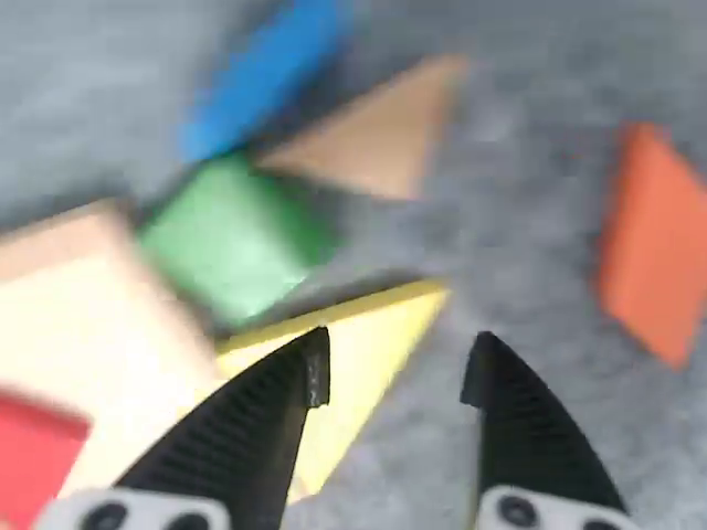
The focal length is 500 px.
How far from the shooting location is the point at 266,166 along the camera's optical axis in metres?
0.12

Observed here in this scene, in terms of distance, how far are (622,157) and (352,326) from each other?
0.08 m

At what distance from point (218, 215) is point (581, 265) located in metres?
0.10

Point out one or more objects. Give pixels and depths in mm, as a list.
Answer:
- yellow triangle (359, 353): 147 mm
- tan triangle (381, 133): 112 mm
- green square (233, 236): 125 mm

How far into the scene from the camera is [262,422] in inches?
3.71

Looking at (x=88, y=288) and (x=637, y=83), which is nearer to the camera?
(x=637, y=83)

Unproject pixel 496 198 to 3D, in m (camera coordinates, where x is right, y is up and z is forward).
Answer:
(0.038, 0.016, 0.129)

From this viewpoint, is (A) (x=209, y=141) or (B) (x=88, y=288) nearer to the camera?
(A) (x=209, y=141)

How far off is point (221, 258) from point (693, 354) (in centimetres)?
14.4

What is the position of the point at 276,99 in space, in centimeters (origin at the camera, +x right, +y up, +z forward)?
(-1.6, 3.5, 11.1)

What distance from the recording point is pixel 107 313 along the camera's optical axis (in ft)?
0.48

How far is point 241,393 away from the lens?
0.10m

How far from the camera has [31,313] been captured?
14.8 cm

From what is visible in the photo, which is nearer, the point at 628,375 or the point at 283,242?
the point at 283,242

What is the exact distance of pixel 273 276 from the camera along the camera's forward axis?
129mm

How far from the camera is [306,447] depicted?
0.559 feet

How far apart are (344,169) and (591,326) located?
0.09m

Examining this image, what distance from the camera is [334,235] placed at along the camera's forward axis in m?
0.14
